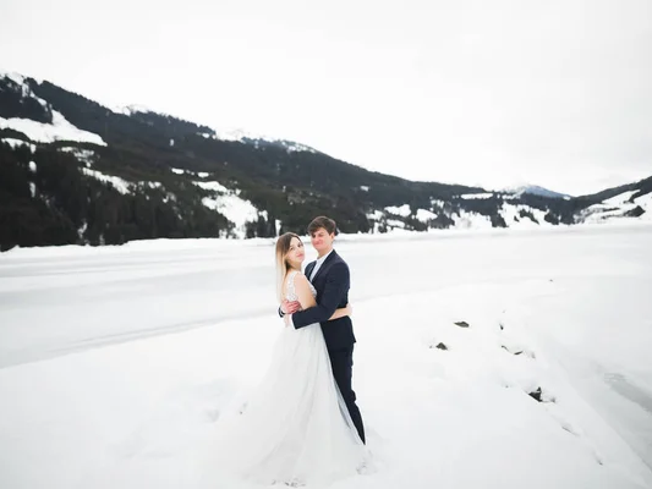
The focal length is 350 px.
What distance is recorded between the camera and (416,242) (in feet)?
191

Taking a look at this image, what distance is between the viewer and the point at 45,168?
180ft

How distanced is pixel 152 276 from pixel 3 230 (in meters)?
31.6

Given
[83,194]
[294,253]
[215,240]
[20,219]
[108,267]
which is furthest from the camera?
[215,240]

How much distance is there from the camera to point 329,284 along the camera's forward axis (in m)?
3.01

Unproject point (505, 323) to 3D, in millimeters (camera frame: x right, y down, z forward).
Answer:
(4705, 2066, 9301)

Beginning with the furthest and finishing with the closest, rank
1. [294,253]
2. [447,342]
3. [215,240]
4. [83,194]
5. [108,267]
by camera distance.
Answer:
[215,240] > [83,194] > [108,267] > [447,342] > [294,253]

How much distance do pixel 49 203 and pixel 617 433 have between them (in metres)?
65.0

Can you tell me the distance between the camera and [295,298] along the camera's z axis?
10.2 feet

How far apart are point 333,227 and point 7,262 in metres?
38.7

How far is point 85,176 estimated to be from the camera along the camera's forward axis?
59.5 m

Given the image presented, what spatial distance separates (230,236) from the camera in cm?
7391

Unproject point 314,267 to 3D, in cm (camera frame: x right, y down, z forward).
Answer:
(-10, 21, 331)

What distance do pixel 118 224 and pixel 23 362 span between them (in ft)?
180

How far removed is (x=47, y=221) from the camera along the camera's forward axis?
4425 cm

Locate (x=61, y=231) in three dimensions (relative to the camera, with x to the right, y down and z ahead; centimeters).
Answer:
(-3333, -159, 4425)

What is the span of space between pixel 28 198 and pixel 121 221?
11.9 metres

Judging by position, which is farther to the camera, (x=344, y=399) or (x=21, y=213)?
(x=21, y=213)

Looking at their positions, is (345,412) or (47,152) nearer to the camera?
(345,412)

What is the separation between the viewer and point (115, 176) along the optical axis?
74.7m

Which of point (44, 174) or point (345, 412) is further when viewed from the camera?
point (44, 174)

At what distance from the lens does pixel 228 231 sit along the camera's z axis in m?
75.2

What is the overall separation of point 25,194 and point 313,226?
62758 millimetres
